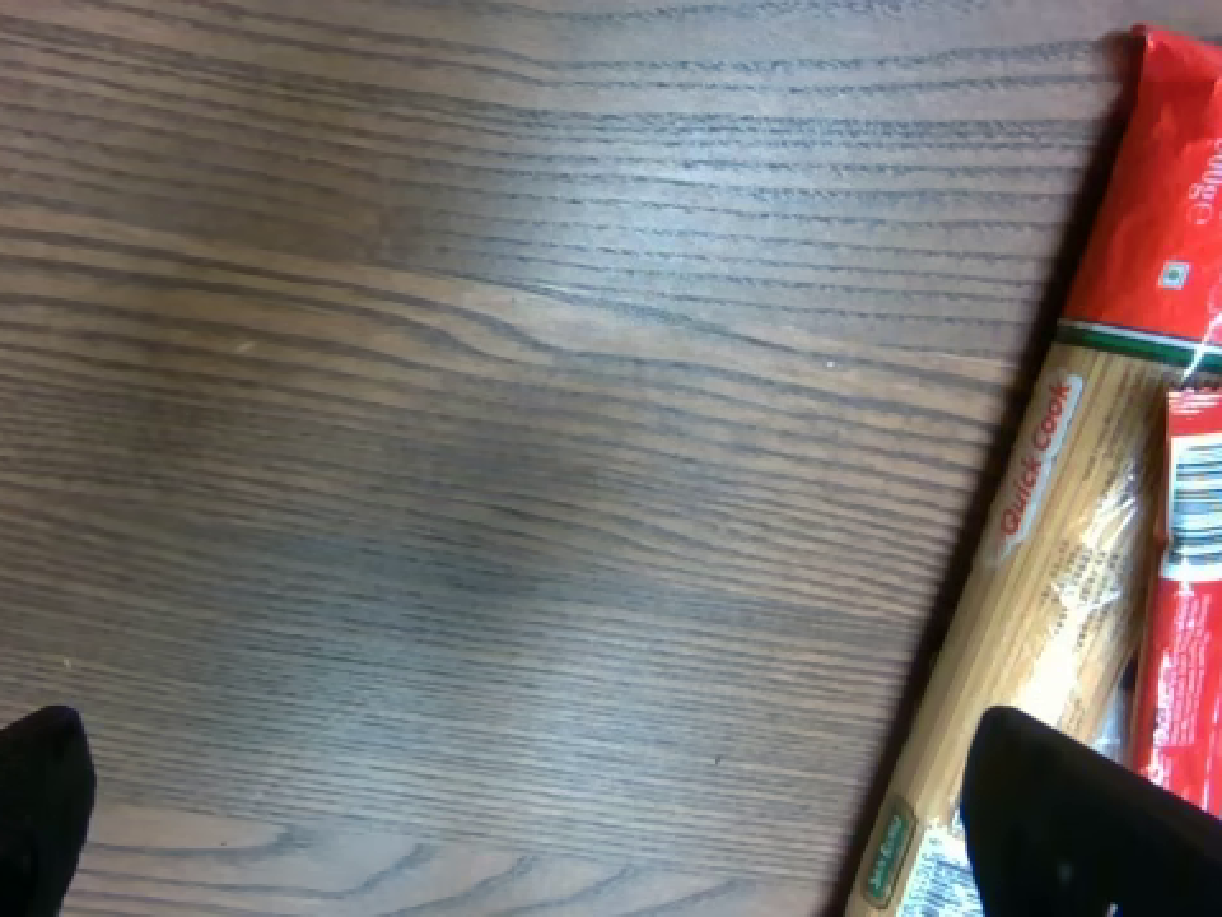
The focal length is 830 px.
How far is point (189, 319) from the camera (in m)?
0.202
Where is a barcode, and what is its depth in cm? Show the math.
Location: (1210, 459)
Opposite edges: (1203, 580), (1212, 435)
Size in pixels = sqrt((1212 - 1203)^2 + (580 - 435)^2) = 145 px
Physical size: about 3.2 cm
Depth = focal length * physical size / size in pixels = 830 * 3.2 / 145 = 18.3 cm
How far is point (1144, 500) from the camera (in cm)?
18.8
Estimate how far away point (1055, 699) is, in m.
0.202
